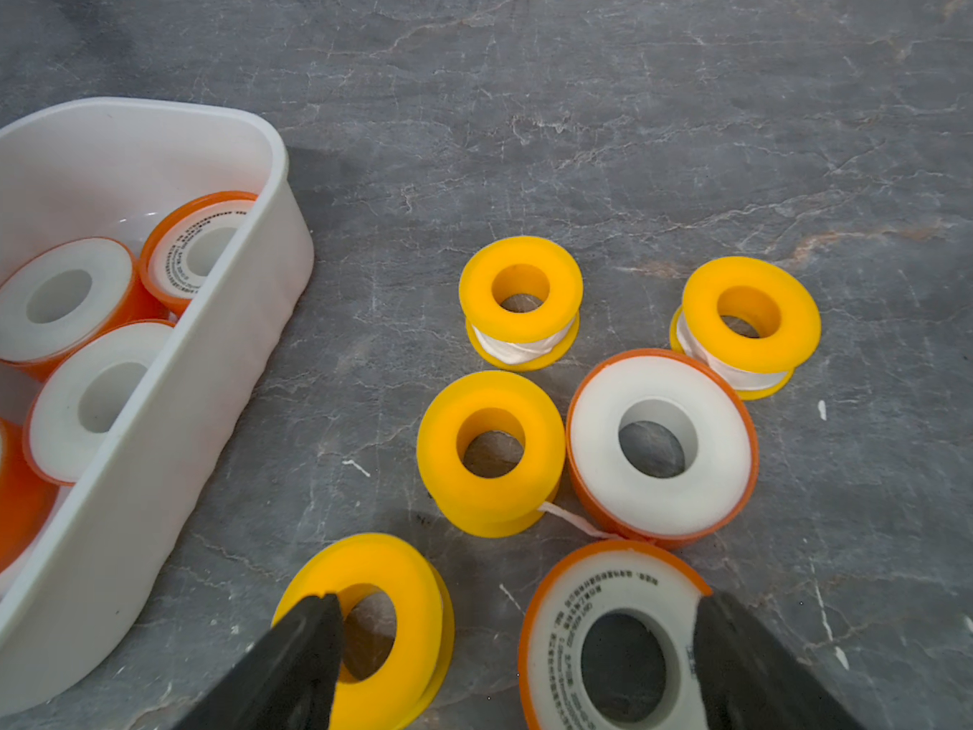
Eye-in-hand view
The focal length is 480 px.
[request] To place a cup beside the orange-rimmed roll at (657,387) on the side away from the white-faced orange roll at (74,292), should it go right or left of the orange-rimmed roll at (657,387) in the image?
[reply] right
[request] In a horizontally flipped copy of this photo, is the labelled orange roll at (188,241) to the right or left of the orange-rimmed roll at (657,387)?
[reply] right
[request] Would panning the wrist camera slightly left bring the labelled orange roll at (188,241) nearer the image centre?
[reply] yes
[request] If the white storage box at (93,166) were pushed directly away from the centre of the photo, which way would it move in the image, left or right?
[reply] left
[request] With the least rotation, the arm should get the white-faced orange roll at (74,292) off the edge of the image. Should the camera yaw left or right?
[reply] right
